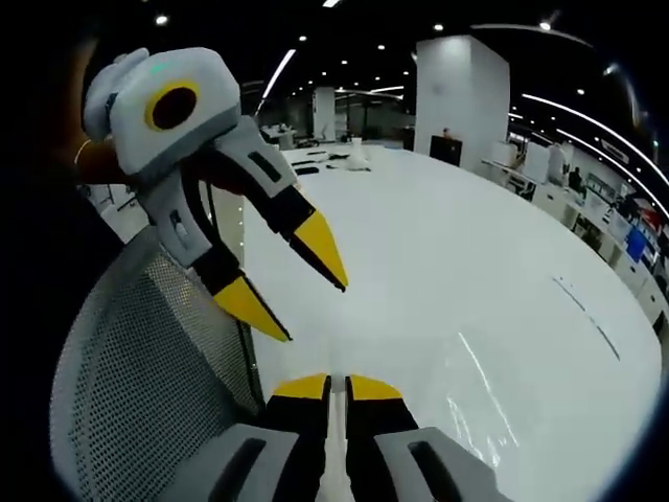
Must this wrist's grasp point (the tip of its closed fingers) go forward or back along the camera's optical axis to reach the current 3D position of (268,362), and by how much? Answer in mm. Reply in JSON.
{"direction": "forward", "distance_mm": 87}

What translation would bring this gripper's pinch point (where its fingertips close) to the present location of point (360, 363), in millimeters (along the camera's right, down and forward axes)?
(14, 47, 88)

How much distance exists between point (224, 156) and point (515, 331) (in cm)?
37.9

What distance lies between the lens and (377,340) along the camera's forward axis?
0.783ft

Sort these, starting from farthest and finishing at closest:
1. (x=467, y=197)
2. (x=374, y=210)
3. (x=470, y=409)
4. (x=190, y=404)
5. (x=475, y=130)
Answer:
(x=475, y=130), (x=467, y=197), (x=374, y=210), (x=470, y=409), (x=190, y=404)

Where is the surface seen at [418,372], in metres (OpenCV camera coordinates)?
(0.088, 0.113, 0.202)

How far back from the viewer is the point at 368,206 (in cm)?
53.5

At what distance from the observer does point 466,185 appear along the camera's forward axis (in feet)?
2.571

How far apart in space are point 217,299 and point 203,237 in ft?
0.117

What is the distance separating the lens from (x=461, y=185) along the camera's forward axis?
0.766 metres

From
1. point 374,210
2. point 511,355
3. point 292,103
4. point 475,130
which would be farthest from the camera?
point 292,103

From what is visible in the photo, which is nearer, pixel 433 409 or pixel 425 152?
pixel 433 409

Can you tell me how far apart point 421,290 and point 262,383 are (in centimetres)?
24.1

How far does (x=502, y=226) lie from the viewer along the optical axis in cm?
48.6

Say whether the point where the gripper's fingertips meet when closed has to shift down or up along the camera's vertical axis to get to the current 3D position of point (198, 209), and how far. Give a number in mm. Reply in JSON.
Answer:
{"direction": "up", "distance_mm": 89}

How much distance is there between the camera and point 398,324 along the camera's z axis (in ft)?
0.838

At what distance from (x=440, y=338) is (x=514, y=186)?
3.956 meters

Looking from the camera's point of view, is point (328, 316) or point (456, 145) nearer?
point (328, 316)

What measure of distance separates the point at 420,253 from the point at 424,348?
19.6 cm

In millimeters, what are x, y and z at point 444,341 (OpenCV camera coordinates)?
(131, 91, 231)

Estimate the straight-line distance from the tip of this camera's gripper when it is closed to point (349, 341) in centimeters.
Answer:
11.5

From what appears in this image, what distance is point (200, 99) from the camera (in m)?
0.069

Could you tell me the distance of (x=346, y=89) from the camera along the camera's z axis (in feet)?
14.440

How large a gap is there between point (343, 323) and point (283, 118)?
6.280 metres

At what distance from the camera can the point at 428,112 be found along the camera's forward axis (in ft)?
7.016

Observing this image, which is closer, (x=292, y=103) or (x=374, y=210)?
(x=374, y=210)

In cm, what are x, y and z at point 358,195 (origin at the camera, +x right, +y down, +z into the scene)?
(6.3, -20.1, 60.0)
